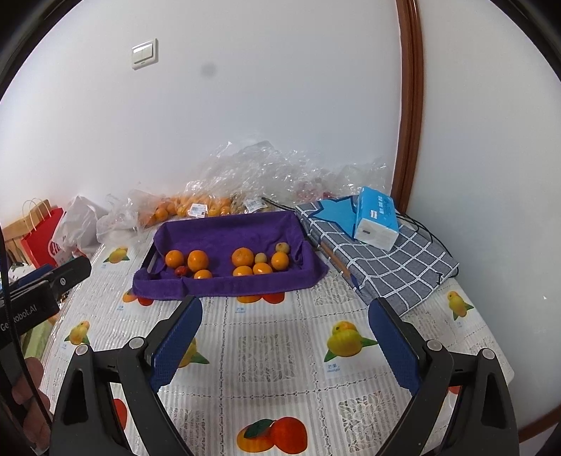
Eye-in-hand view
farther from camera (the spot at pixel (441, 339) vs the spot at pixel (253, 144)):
The spot at pixel (253, 144)
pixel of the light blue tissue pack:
(377, 218)
